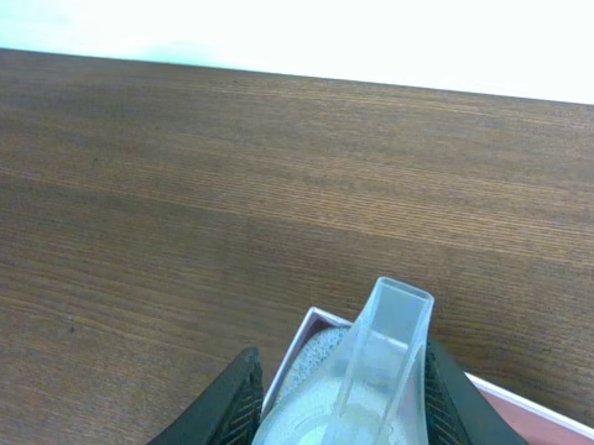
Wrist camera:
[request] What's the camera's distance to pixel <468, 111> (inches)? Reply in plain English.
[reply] From the viewpoint of this photo, pixel <468, 111> is 12.9 inches away.
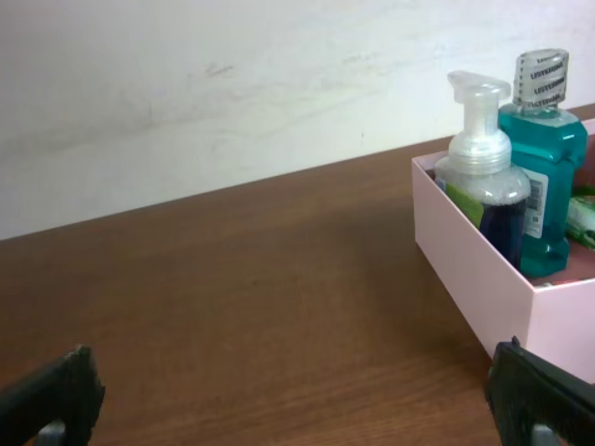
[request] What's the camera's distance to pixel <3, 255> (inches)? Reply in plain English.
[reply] From the viewpoint of this photo, pixel <3, 255> is 23.4 inches away.
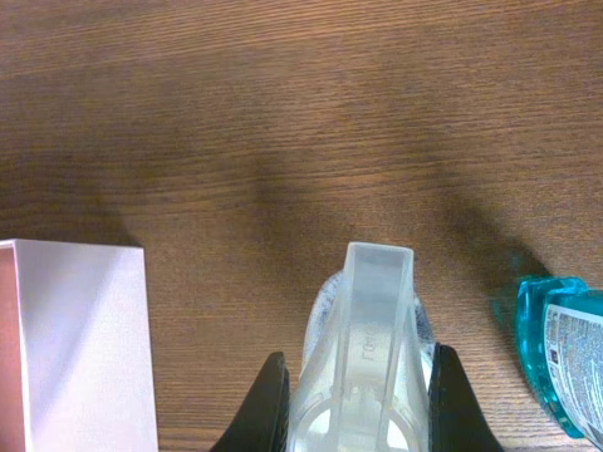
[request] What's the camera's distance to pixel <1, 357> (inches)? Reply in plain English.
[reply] From the viewpoint of this photo, pixel <1, 357> is 10.9 inches away.
